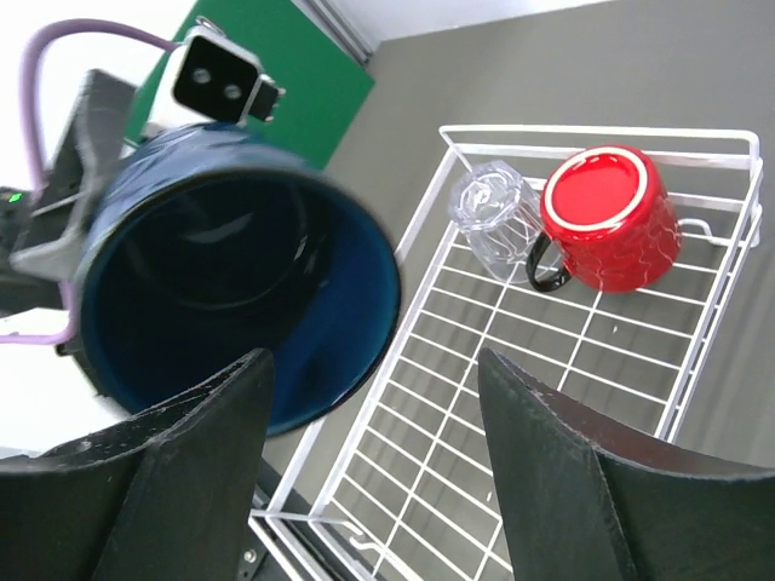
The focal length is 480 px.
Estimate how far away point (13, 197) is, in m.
0.262
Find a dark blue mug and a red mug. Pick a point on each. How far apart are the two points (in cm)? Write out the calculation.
Dark blue mug: pixel (224, 251), depth ≈ 18.9 cm
Red mug: pixel (607, 208), depth ≈ 32.5 cm
Gap across the image ≈ 22.0 cm
Depth gap = 32.5 − 18.9 = 13.6 cm
Total distance = √(gap across the image² + depth gap²) = √(22.0² + 13.6²) = 25.9 cm
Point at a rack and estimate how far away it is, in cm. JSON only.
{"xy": [407, 493], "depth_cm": 47.1}
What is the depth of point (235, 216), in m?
0.185
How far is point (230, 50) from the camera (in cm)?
26.4
